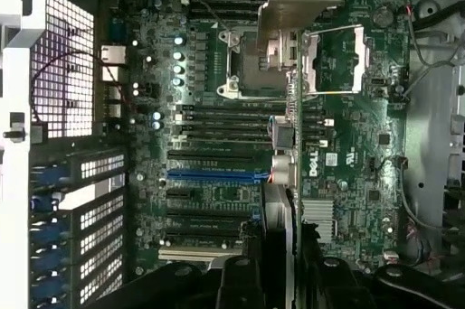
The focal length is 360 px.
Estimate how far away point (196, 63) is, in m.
0.363
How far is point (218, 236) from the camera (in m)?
0.368
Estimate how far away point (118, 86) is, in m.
0.350
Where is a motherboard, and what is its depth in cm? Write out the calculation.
Pixel: (202, 113)
Edges: (113, 125), (404, 125)
Size in the image = 404 − 113 = 291 px
True size ≈ 29.7 cm
Distance from the camera = focal length × true size ÷ size in the image = 360 × 29.7 ÷ 291 = 36.7 cm
